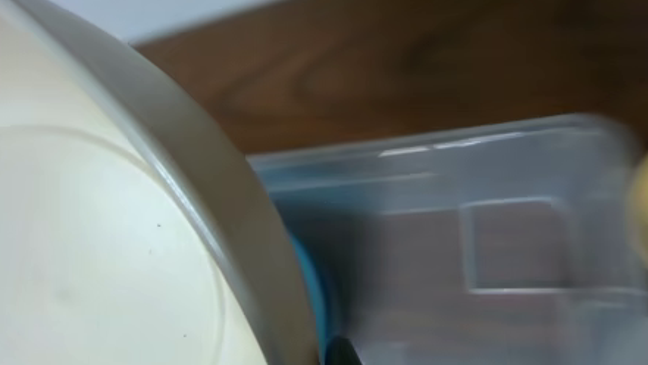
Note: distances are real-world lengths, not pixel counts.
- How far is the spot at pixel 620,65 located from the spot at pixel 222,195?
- approximately 36.9 cm
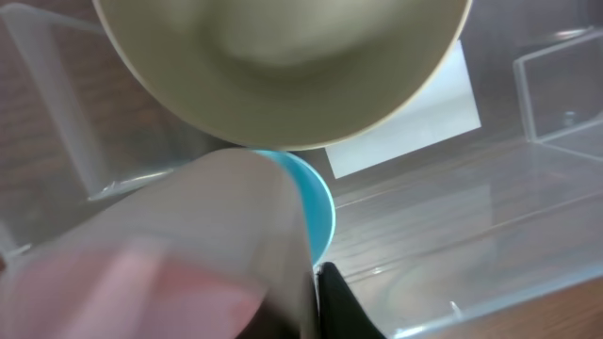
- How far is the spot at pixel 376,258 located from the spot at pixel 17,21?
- approximately 32.4 cm
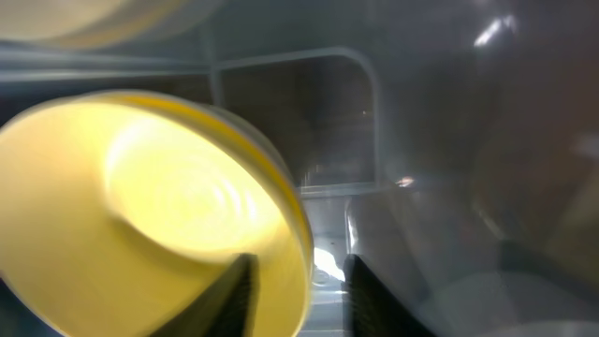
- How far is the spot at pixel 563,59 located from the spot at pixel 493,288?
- approximately 12.6 cm
